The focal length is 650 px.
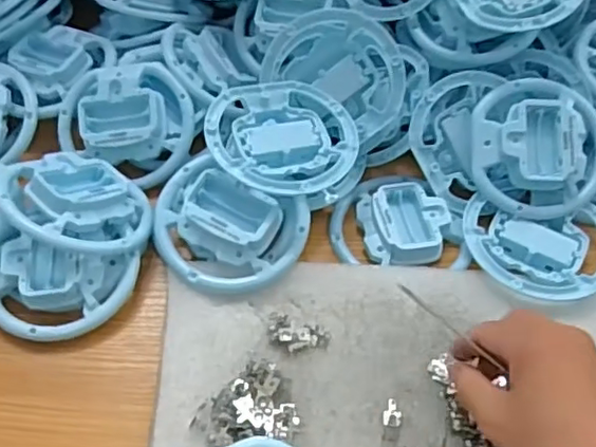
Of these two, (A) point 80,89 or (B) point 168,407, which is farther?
(A) point 80,89

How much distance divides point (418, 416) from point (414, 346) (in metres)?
0.047

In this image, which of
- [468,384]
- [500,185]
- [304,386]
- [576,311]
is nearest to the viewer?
[468,384]

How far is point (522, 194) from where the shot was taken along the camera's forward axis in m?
0.487

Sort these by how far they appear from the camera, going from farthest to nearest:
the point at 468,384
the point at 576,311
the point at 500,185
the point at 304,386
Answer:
the point at 500,185
the point at 576,311
the point at 304,386
the point at 468,384

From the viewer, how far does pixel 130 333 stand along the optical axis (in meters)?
0.427

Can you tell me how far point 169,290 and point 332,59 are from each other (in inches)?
8.01

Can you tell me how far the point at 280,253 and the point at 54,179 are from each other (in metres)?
0.158

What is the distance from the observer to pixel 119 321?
0.434 m

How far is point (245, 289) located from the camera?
432mm

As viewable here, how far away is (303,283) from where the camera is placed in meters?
0.440

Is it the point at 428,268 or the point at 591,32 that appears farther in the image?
the point at 591,32

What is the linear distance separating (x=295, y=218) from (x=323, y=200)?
1.63 inches

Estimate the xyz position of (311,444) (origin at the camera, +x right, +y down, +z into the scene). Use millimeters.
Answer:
(8, 128, 373)

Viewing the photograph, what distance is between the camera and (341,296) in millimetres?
435

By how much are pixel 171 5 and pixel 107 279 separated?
0.245 m

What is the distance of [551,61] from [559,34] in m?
0.030

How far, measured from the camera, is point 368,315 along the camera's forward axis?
16.81 inches

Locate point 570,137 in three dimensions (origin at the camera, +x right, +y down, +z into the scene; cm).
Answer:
(19.2, -6.0, 46.3)

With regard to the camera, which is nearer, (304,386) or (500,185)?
(304,386)

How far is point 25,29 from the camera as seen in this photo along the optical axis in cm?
53.5

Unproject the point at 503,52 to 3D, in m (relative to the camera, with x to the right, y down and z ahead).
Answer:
(0.157, -0.131, 0.501)

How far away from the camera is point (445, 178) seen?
48.6 centimetres
